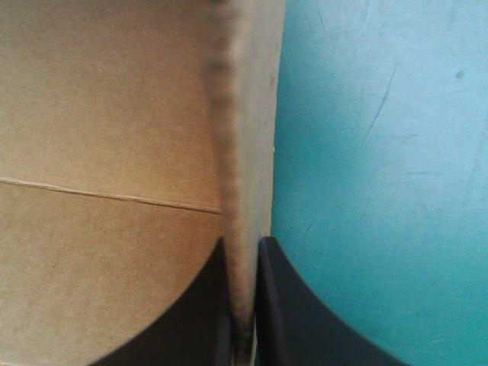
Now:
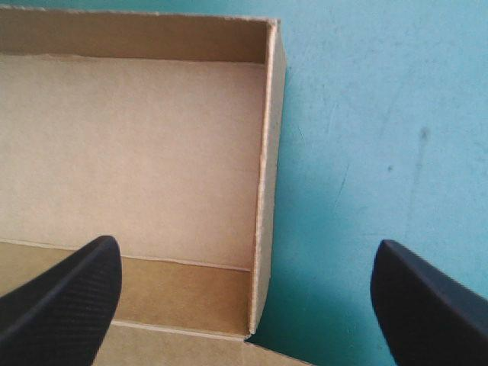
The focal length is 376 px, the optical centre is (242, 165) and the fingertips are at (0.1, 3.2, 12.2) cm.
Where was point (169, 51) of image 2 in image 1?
out of view
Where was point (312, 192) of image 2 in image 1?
[335, 113]
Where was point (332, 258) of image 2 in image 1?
[361, 204]
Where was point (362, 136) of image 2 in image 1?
[420, 23]
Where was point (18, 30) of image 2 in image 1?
out of view
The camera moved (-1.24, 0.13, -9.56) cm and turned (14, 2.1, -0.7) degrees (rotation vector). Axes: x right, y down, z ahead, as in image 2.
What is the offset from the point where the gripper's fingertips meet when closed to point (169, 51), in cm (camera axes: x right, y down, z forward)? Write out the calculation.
In image 1: out of view, so can't triangulate
Estimated depth ≈ 30.2 cm
Right of the camera = (x - centre x) × depth / focal length = (169 - 242) × 30.2 / 376 = -5.9 cm
Down from the camera = (y - centre y) × depth / focal length = (51 - 165) × 30.2 / 376 = -9.2 cm
From the fingertips = (right, down, depth) - fingertips = (-5.9, -9.2, 30.2) - (0.1, 3.2, 12.2) = (-6.0, -12.4, 18.0) cm
Between the fingers? no
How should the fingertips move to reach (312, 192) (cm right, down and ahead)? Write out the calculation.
In image 1: (335, 113)
Lens distortion: small
Without the rotation = (335, 113) rotated by (-14, -2.1, 0.7) degrees = (320, 206)
Parallax in y = 206 - 192 = 14 px
Pixels from centre = 206 - 165 = 41 px
Depth = (focal length × move down - pixels from centre × move ahead) / parallax = (376 × 0.13 - 41 × (-9.56)) / 14 = (48.88 - (-391.96)) / 14 = 440.84 / 14 = 31.5 cm
Right of the camera = (x - centre x) × depth / focal length = (312 - 242) × 31.5 / 376 = 5.9 cm
Down from the camera = (y - centre y) × depth / focal length = (192 - 165) × 31.5 / 376 = 2.3 cm
From the fingertips = (right, down, depth) - fingertips = (5.9, 2.3, 31.5) - (0.1, 3.2, 12.2) = (5.8, -0.9, 19.3) cm
Between the fingers? no
